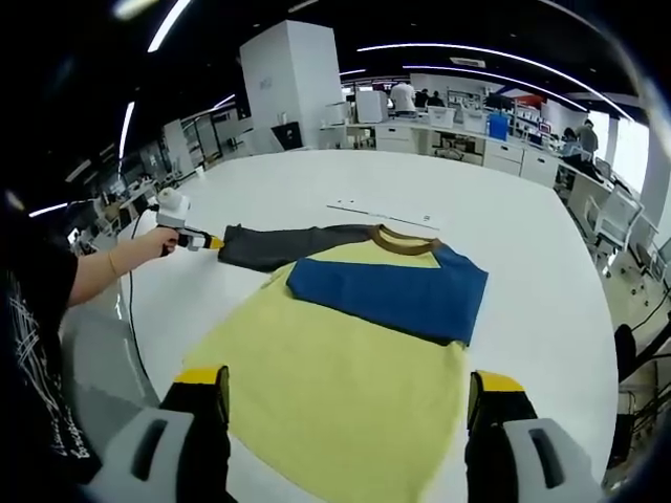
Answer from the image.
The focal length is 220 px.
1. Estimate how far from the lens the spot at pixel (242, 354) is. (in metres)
0.267
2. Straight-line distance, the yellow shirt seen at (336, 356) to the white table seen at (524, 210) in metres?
0.641
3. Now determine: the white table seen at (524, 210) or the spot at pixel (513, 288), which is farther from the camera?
white table seen at (524, 210)
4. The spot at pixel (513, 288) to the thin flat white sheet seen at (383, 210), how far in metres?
0.340
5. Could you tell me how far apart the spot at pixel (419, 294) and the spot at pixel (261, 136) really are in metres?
2.113
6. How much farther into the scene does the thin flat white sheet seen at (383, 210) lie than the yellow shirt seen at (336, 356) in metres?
0.255
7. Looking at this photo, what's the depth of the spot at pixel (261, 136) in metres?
1.708
